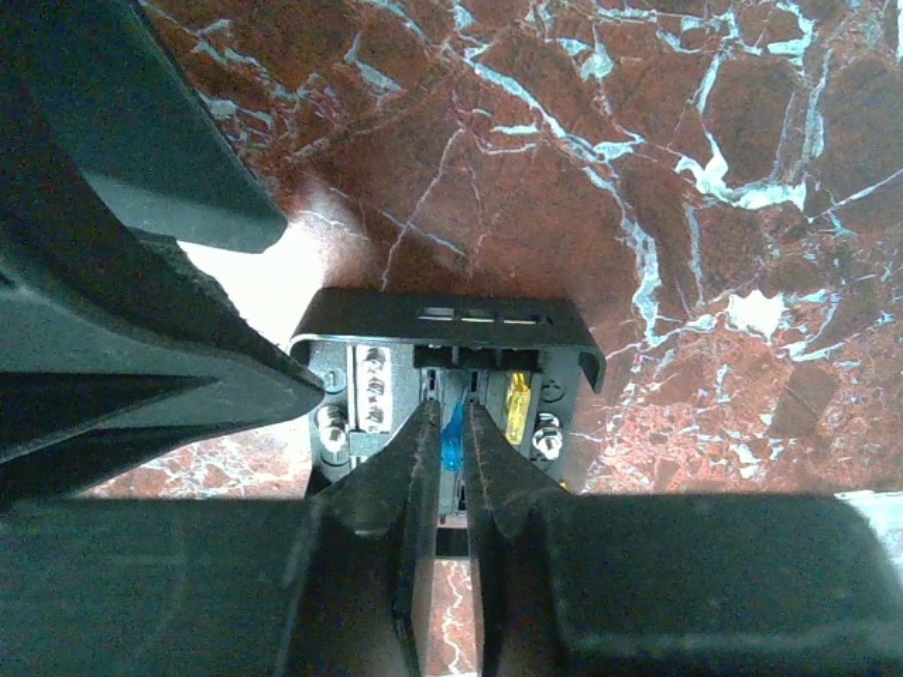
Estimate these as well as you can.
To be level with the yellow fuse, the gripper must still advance 0.9 centimeters.
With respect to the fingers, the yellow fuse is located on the right.
